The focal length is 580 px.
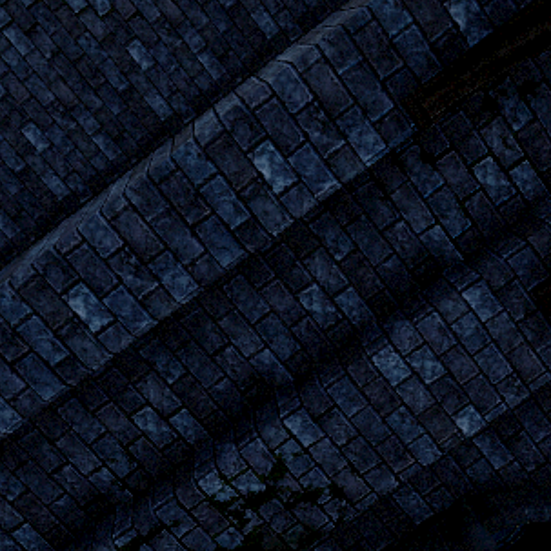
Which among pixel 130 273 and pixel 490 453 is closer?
pixel 130 273

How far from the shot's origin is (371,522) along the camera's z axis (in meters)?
5.10

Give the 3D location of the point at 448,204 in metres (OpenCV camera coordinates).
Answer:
(1.19, -0.52, 4.15)

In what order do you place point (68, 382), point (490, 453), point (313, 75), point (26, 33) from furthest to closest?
point (26, 33), point (490, 453), point (68, 382), point (313, 75)

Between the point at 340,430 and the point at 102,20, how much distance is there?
15.7 feet

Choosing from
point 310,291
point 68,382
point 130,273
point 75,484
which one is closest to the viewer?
point 130,273

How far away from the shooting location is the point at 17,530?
15.4ft

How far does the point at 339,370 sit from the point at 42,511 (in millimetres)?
2475

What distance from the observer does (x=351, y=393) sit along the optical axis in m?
4.28

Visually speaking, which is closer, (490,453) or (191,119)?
(490,453)

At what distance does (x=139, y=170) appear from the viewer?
3.90 metres

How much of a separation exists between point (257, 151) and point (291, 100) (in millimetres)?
377

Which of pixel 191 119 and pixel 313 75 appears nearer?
pixel 313 75

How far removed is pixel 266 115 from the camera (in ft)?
11.3

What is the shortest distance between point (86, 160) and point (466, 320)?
453 centimetres

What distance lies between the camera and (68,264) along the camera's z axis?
11.9 feet

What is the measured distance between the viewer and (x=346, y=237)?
13.6 feet

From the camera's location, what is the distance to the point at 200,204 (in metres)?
3.60

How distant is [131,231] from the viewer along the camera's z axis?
361 cm

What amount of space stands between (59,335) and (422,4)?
3.07 meters

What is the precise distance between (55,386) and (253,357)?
137 cm

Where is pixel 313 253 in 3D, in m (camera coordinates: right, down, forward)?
(0.25, -0.18, 4.16)

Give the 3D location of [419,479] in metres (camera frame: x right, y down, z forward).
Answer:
(1.07, 1.50, 5.01)
